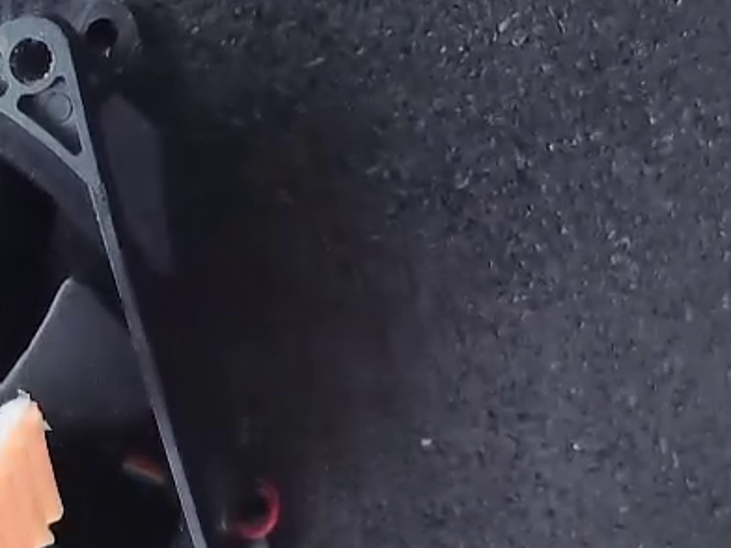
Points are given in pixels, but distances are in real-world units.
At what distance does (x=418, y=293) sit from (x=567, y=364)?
0.024 meters

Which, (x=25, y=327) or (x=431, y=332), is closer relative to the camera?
(x=25, y=327)

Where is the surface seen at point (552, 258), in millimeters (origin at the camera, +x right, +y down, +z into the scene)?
(25, -2, 139)

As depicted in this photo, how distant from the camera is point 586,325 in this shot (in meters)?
0.142

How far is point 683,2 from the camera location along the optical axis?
0.415 feet

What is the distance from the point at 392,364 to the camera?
0.145 metres

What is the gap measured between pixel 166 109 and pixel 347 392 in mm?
47

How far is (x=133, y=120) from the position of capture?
0.124 meters

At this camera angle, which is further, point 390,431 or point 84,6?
point 390,431

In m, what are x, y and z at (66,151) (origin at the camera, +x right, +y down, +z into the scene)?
(-0.031, -0.013, 0.102)

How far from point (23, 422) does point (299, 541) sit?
0.055 meters

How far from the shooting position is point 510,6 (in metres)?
0.128

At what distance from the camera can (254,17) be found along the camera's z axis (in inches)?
5.07

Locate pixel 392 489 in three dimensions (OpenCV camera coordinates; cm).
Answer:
(0.4, 3.2, 15.2)

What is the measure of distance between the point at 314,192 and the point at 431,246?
0.017 metres

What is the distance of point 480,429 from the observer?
14.8 centimetres

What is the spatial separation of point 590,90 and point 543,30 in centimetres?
1.0

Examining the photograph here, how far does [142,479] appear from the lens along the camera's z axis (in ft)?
0.415

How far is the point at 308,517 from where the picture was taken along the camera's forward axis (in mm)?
154

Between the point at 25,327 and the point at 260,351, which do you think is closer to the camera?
the point at 25,327
